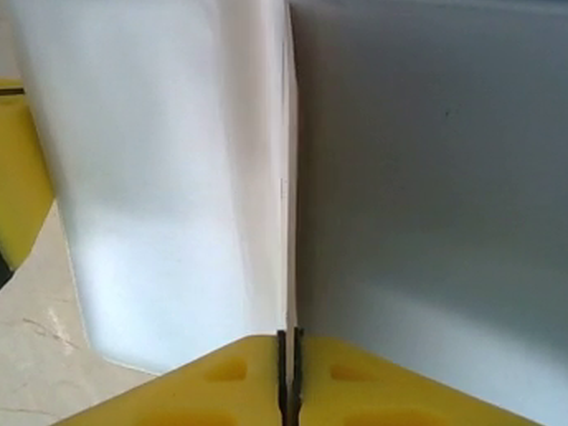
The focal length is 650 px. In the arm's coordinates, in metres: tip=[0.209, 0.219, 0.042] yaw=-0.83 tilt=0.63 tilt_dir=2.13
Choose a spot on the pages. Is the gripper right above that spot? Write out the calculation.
Pages: at (502, 194)
Going straight down, the gripper lands at: (393, 270)
Error right in the picture ≈ 0.017 m
Error up in the picture ≈ 0.021 m
Picture right, in the arm's axes = (cos(yaw), sin(yaw)) = (cos(-0.83), sin(-0.83)) = (0.675, -0.738)
Picture up, in the arm's axes = (-sin(yaw), cos(yaw)) = (0.738, 0.675)
Move = error right × picture right + error up × picture up = 0.017 × (0.675, -0.738) + 0.021 × (0.738, 0.675) = (0.027, 0.002) m
Goal = tip + move = (0.209, 0.219) + (0.027, 0.002) = (0.236, 0.221) m
Length of the move = √(0.027² + 0.002²) = 0.027 m
Lined up (within 0.02 m)? 0.027 ≥ 0.02, so no
